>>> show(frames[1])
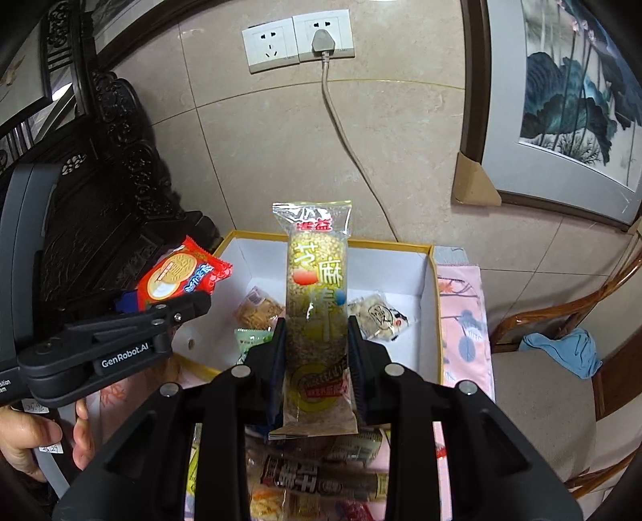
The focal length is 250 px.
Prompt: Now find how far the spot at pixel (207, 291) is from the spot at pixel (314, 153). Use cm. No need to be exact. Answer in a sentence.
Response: A straight line from the spot at pixel (314, 153) to the spot at pixel (207, 291) would be 33 cm long.

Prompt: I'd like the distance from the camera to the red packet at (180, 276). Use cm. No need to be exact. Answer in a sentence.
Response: The distance from the camera to the red packet at (180, 276) is 16 cm.

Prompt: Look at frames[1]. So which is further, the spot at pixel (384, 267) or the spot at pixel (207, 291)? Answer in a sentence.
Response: Between the spot at pixel (384, 267) and the spot at pixel (207, 291), the one lying at greater depth is the spot at pixel (384, 267).

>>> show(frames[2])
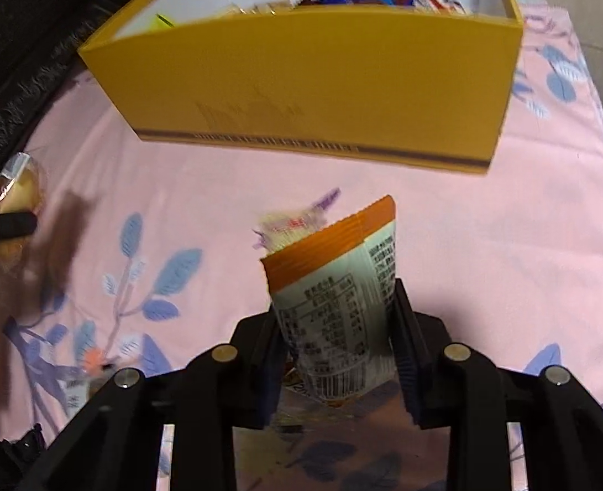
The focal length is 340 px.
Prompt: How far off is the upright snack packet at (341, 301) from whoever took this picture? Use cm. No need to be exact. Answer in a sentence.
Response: From the lens, the upright snack packet at (341, 301) is about 10 cm away.

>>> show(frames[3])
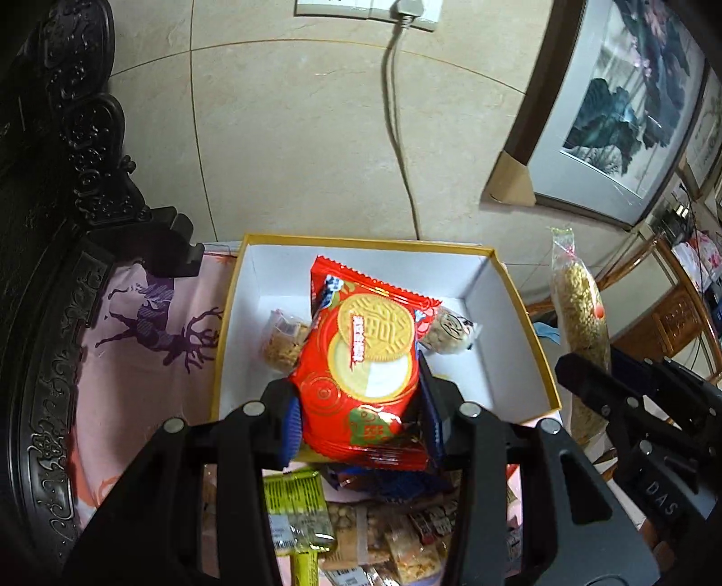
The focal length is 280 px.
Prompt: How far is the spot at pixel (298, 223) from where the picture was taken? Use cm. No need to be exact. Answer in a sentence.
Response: Along the camera's viewing axis, the spot at pixel (298, 223) is 46 cm out.

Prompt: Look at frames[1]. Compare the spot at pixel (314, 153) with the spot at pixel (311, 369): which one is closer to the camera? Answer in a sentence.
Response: Of the spot at pixel (314, 153) and the spot at pixel (311, 369), nearest the camera position is the spot at pixel (311, 369).

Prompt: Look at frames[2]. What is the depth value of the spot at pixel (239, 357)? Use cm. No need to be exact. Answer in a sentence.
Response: The spot at pixel (239, 357) appears at a camera distance of 8 cm.

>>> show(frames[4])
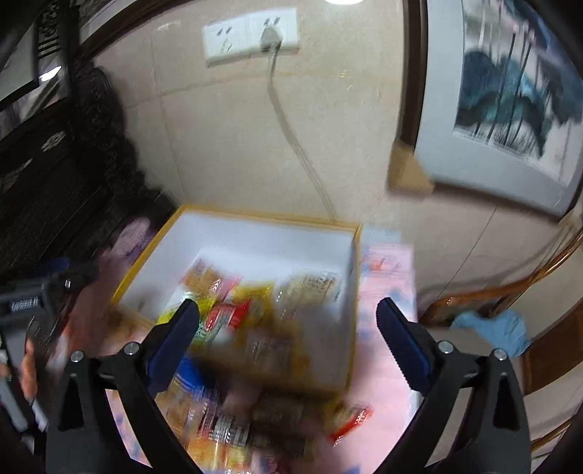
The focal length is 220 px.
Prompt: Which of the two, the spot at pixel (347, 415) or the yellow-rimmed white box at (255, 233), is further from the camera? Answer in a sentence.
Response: For the spot at pixel (347, 415) versus the yellow-rimmed white box at (255, 233), the deeper object is the yellow-rimmed white box at (255, 233).

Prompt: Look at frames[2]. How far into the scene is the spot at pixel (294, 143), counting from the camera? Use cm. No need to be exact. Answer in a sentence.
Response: Along the camera's viewing axis, the spot at pixel (294, 143) is 24 cm out.

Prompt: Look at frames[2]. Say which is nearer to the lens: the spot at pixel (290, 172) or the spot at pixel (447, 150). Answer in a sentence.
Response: Between the spot at pixel (290, 172) and the spot at pixel (447, 150), the one that comes first in depth is the spot at pixel (447, 150).

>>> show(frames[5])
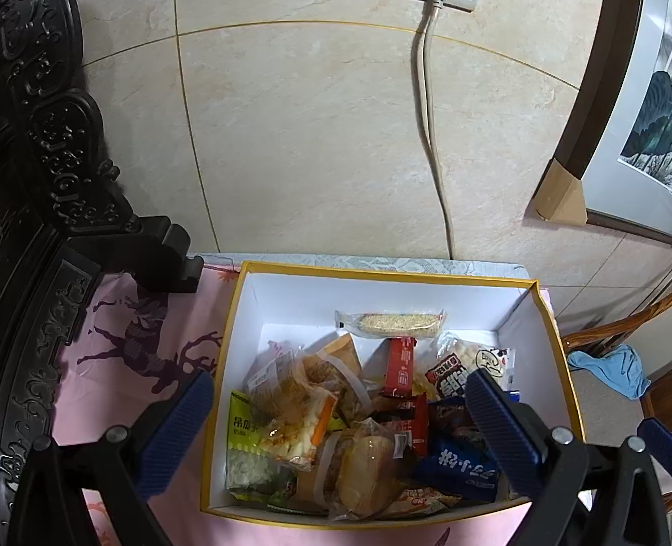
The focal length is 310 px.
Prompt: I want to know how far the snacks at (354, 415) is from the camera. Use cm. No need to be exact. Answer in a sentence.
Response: The range from the camera to the snacks at (354, 415) is 27 cm.

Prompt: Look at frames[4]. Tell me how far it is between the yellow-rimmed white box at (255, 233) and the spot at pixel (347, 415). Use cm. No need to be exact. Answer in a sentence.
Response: The estimated distance from the spot at pixel (347, 415) to the yellow-rimmed white box at (255, 233) is 32 cm.

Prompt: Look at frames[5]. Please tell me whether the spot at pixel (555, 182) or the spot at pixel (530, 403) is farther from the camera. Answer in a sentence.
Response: Of the pair the spot at pixel (555, 182) and the spot at pixel (530, 403), the one farther out is the spot at pixel (555, 182).

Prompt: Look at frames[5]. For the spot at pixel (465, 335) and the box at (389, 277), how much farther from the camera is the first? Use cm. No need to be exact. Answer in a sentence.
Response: Along the optical axis, the spot at pixel (465, 335) lies beyond the box at (389, 277) by 8 cm.

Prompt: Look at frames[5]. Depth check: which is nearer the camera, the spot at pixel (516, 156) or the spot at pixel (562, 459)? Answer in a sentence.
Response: Between the spot at pixel (516, 156) and the spot at pixel (562, 459), the one that comes first in depth is the spot at pixel (562, 459).

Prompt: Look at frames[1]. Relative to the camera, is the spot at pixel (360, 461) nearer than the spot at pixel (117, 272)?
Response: yes

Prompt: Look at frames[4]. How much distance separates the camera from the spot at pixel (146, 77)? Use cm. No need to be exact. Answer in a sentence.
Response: The depth at the spot at pixel (146, 77) is 32 cm.

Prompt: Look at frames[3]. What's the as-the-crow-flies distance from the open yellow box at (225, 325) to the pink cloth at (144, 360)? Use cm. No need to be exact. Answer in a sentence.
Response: The real-world distance between the open yellow box at (225, 325) and the pink cloth at (144, 360) is approximately 20 cm.

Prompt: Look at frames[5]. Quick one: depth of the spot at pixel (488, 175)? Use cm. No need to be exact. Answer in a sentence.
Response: Measured from the camera, the spot at pixel (488, 175) is 37 cm away.

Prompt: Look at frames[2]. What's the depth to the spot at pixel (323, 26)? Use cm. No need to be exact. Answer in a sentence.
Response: The camera is separated from the spot at pixel (323, 26) by 14 cm.

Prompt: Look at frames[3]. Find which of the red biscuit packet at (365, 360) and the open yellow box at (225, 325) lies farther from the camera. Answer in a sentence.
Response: Of the red biscuit packet at (365, 360) and the open yellow box at (225, 325), the more remote from the camera is the open yellow box.

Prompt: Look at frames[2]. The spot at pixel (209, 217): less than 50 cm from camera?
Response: yes

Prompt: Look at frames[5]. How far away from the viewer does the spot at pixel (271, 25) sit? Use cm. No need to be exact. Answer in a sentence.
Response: Along the camera's viewing axis, the spot at pixel (271, 25) is 23 cm out.

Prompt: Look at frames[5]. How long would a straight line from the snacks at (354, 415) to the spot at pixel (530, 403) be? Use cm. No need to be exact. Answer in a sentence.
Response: The spot at pixel (530, 403) lies at a distance from the snacks at (354, 415) of about 21 cm.

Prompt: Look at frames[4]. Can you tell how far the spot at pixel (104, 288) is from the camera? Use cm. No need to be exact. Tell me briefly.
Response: The spot at pixel (104, 288) sits 39 cm from the camera.

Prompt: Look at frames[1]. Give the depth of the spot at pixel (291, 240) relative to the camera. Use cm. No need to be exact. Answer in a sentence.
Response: The camera is separated from the spot at pixel (291, 240) by 13 cm.

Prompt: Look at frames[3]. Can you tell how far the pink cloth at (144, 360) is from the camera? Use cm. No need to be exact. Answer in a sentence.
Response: The z-distance from the camera to the pink cloth at (144, 360) is 29 cm.

